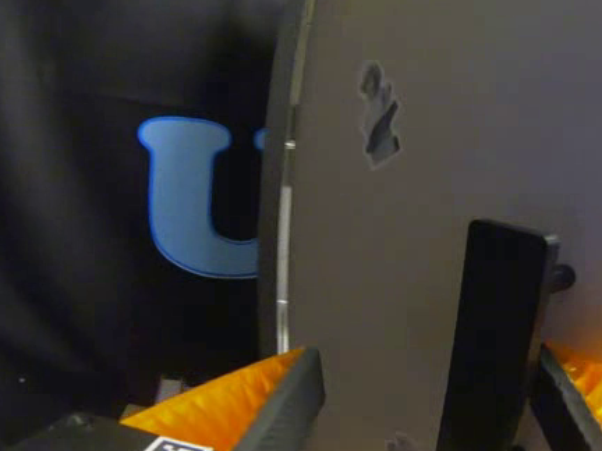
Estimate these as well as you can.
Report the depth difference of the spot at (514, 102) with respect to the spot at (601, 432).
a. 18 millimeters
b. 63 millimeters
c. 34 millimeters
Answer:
b
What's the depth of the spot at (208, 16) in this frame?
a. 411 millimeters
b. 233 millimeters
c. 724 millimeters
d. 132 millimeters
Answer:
c
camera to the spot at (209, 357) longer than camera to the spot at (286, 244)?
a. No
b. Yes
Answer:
b
